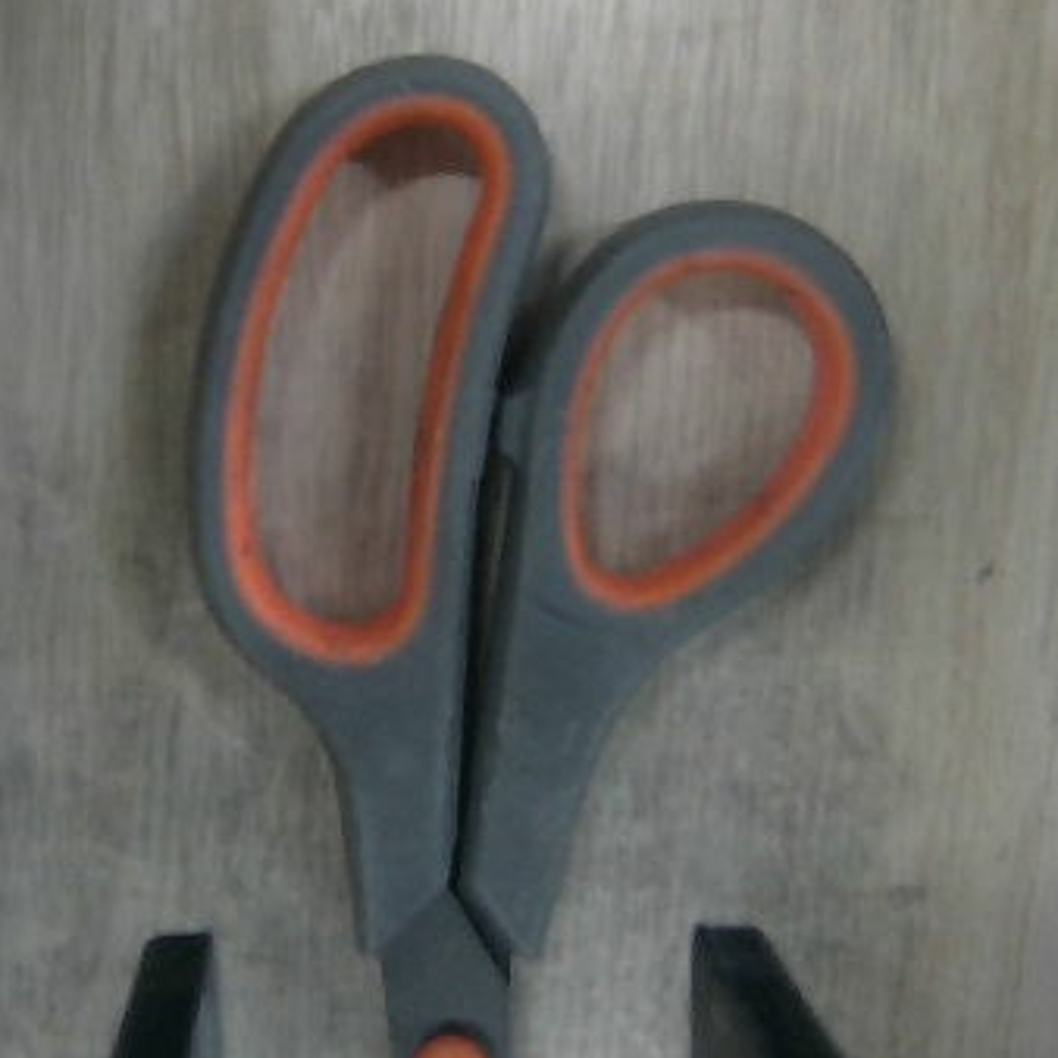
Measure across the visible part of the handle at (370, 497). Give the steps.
Actual span ≈ 3.2 cm
Edges: (194, 472), (472, 512)
Span in the image = √((472 − 194)² + (512 − 472)²) = 281 px
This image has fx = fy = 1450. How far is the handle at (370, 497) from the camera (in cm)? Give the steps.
Depth = focal length × actual span ÷ span in the image = 1450 × 3.2 ÷ 281 = 16.5 cm
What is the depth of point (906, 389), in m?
0.173
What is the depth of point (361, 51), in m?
0.166
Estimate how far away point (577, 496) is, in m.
0.172
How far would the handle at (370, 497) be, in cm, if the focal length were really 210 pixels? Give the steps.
Depth = focal length × actual span ÷ span in the image = 210 × 3.2 ÷ 281 = 2.4 cm
